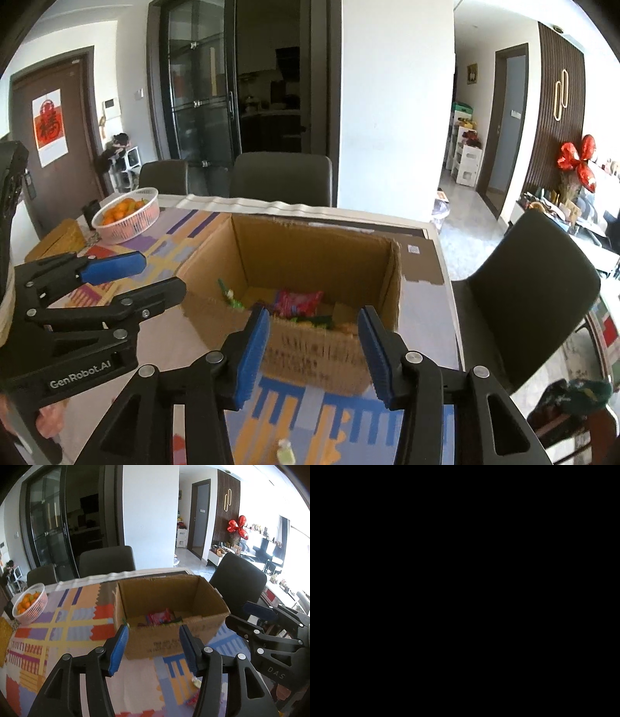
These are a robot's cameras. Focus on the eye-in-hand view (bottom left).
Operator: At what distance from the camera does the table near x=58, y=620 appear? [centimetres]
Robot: 35.6 centimetres or so.
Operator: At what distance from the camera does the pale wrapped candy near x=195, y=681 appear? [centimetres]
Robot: 22.3 centimetres or so.
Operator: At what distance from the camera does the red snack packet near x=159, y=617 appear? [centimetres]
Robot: 34.8 centimetres or so.
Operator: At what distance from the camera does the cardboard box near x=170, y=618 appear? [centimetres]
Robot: 35.0 centimetres or so.
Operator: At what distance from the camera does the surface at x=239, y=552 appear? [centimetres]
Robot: 200.3 centimetres or so.
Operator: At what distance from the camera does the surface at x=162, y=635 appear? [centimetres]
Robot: 20.9 centimetres or so.
